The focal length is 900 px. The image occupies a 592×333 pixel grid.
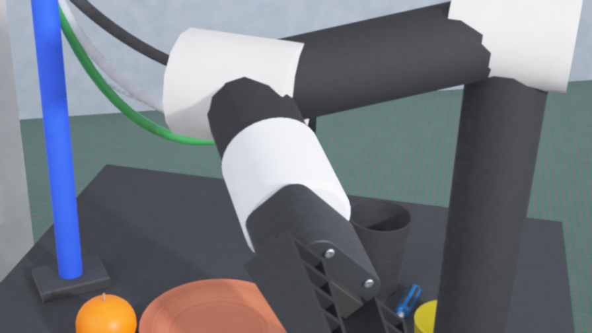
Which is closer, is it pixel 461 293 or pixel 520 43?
pixel 520 43

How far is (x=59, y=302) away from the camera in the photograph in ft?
3.405

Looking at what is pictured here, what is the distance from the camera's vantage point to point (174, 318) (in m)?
1.007

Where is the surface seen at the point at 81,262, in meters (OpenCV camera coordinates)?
(-0.254, 0.114, 1.062)

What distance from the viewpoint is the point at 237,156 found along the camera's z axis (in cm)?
48.9

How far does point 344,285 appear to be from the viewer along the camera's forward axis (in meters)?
0.443

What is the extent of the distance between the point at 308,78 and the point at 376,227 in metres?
0.565

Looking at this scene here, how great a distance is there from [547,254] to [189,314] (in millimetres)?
475

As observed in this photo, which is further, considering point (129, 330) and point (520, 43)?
point (129, 330)

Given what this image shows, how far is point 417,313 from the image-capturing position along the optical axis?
2.856ft

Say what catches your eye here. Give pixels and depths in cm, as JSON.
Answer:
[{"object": "screwdriver", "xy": [407, 300], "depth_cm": 103.5}]

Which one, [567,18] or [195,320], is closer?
[567,18]

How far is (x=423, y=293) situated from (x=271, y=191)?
0.660 m

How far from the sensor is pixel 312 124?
1.122 m

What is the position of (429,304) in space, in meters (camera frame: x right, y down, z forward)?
(0.132, 0.136, 0.886)

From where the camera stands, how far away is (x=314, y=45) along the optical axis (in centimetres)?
55.0

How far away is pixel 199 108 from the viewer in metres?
0.544

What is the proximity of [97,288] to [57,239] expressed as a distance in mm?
76
